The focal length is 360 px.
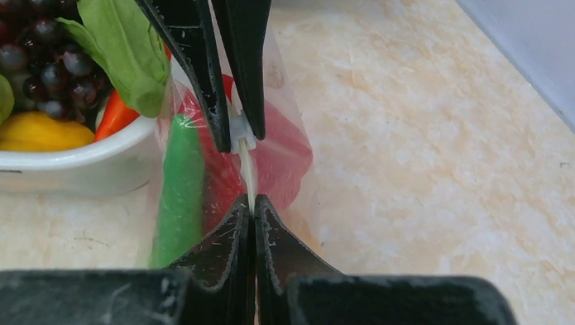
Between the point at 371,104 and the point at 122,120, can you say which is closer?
the point at 122,120

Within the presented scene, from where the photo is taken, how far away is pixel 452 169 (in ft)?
1.469

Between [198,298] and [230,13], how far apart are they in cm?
7.2

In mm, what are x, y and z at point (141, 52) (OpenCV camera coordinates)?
(-93, -70, 220)

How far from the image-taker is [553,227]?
443mm

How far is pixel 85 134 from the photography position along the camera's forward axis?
31.7 cm

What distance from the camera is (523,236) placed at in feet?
1.409

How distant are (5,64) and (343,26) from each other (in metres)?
0.410

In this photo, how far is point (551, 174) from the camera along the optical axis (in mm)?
475

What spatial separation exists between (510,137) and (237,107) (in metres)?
0.479

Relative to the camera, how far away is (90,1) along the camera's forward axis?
26.0 centimetres

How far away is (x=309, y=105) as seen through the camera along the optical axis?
445 mm

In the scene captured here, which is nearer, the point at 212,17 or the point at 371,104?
the point at 212,17

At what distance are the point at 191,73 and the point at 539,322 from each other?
454 mm

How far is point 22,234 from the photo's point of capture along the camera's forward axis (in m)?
0.322

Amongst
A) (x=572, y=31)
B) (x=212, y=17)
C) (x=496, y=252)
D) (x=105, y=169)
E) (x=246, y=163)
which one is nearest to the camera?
(x=212, y=17)

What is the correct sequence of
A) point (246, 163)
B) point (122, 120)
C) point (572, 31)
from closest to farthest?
point (246, 163) → point (122, 120) → point (572, 31)

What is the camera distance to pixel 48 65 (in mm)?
266

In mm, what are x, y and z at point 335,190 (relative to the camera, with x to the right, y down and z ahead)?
(53, 31, 406)

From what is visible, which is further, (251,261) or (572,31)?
(572,31)

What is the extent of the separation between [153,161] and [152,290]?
31.8cm

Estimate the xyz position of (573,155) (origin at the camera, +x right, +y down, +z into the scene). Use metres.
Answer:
(0.378, -0.009, 0.495)

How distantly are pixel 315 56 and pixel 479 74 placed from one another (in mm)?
241
